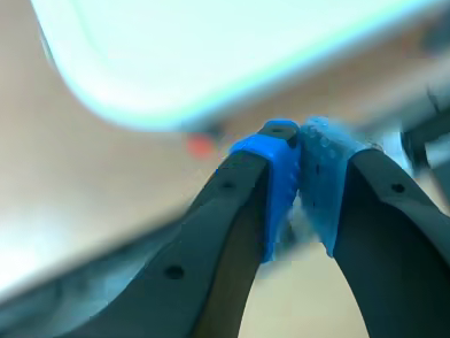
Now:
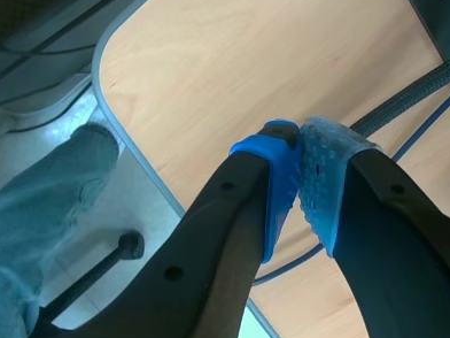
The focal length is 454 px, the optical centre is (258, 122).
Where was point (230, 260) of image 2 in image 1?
on the gripper
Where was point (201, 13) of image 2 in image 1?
[325, 306]
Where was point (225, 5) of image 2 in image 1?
[346, 303]
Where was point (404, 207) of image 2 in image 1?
on the gripper
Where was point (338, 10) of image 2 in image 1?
hidden
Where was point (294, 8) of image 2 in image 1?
hidden
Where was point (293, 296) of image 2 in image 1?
out of view
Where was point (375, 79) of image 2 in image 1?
out of view
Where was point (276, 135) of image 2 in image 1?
on the gripper
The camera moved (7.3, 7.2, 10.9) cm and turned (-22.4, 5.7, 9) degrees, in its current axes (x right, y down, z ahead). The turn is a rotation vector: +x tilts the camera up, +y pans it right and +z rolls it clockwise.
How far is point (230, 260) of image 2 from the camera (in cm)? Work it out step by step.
Match in image 1: it moves with the camera, so can't triangulate
Depth ≈ 8.1 cm
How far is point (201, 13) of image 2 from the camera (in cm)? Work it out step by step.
Match in image 1: (325, 306)
Lens distortion: small
Corrected for the turn = (325, 306) rotated by (22.4, -5.7, -9) degrees = (288, 111)
Shift in y = 111 - 13 = 98 px
Pixels from centre = 111 - 122 = -11 px
Depth = (focal length * move down - pixels from centre * move ahead) / shift = (454 * 7.2 - (-11) * 10.9) / 98 = (3268.8 - (-119.9)) / 98 = 3388.7 / 98 = 34.6 cm
